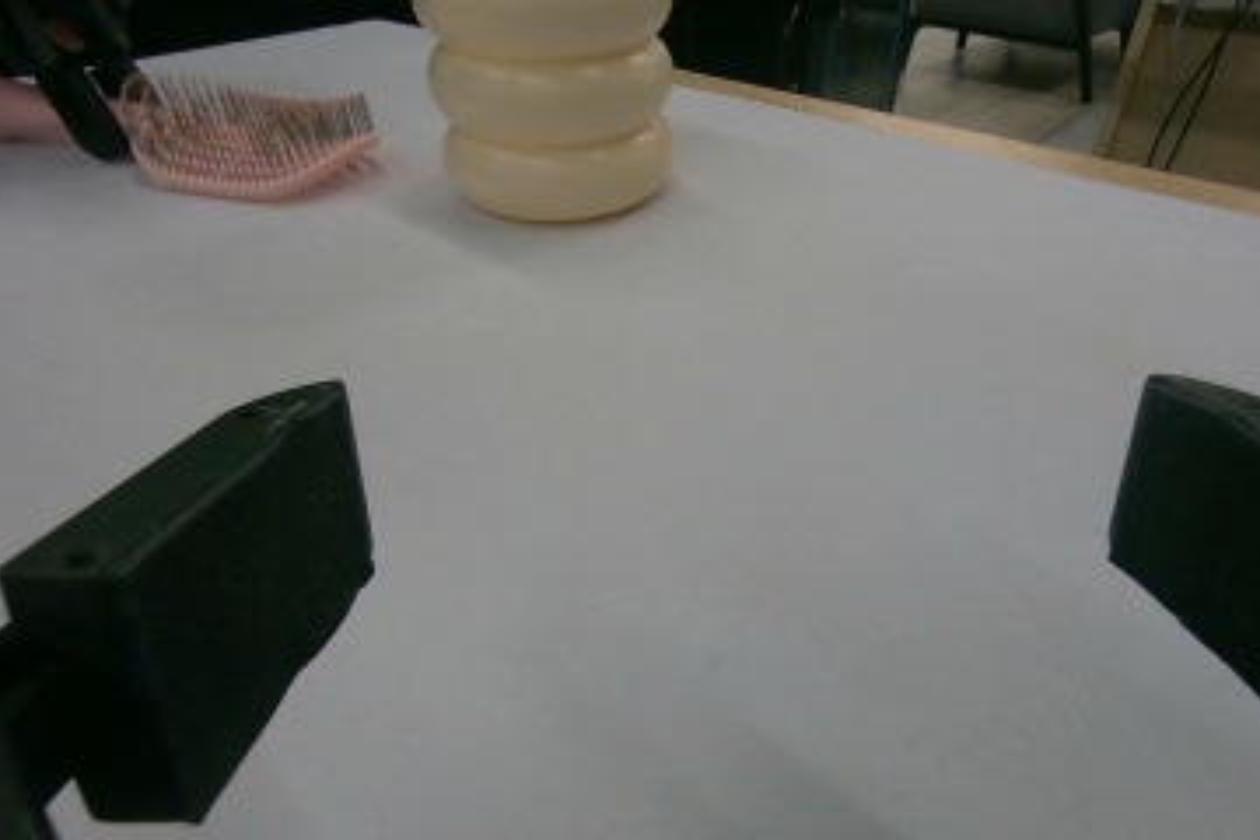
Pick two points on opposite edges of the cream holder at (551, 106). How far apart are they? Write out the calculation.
Real size: about 8.8 cm
Edge pixels: (442, 112), (659, 112)
Size in pixels = 659 - 442 = 217 px
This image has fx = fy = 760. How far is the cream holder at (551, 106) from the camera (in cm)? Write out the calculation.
Distance = focal length * real size / size in pixels = 760 * 8.8 / 217 = 30.8 cm
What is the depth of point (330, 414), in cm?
8.0
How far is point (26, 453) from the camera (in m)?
0.207
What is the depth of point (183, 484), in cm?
6.5
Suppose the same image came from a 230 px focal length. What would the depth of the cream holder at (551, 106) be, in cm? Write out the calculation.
Distance = focal length * real size / size in pixels = 230 * 8.8 / 217 = 9.3 cm
